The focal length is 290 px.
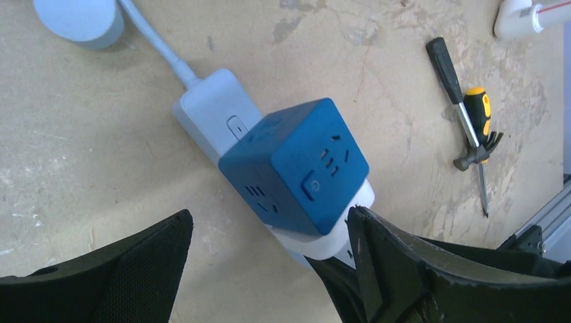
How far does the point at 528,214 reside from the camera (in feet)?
1.686

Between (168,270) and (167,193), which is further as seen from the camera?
(167,193)

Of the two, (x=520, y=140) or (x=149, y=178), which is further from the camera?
(x=520, y=140)

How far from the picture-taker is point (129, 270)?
0.279 ft

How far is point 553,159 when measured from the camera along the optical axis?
0.541m

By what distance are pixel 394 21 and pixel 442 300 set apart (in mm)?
302

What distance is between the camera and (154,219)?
202 millimetres

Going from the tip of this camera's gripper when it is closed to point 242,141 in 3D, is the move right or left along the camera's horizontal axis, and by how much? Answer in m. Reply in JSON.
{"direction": "left", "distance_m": 0.023}

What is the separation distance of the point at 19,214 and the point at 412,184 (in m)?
0.348

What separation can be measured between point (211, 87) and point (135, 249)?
0.116 meters

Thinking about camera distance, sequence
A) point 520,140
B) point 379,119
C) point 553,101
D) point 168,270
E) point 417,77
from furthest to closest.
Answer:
point 553,101 > point 520,140 > point 417,77 > point 379,119 > point 168,270

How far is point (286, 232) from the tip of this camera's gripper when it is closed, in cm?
4.0

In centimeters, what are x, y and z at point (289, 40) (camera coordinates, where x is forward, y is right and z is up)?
(24.0, 0.0, 10.3)

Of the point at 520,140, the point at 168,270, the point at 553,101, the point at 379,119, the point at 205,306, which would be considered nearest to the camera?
the point at 168,270

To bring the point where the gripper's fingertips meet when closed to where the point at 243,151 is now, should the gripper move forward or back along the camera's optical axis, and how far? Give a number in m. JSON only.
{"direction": "forward", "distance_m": 0.018}

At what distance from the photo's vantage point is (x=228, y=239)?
232 millimetres

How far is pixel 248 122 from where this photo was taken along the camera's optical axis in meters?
0.196

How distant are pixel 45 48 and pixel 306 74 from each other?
0.178 meters

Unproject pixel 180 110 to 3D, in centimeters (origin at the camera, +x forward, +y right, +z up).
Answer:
(17.5, -6.7, 3.2)

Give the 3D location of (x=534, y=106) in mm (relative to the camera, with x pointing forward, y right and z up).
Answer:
(479, 409, 96)

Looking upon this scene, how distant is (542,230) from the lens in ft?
1.766

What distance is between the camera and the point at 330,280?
0.192m

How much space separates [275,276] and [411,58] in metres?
0.268

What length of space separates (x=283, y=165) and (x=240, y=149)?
0.041 metres

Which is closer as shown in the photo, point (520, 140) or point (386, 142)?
point (386, 142)

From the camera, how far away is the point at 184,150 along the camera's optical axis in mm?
208

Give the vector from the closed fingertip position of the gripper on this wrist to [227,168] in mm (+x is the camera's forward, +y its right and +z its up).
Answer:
(27, -30, 21)
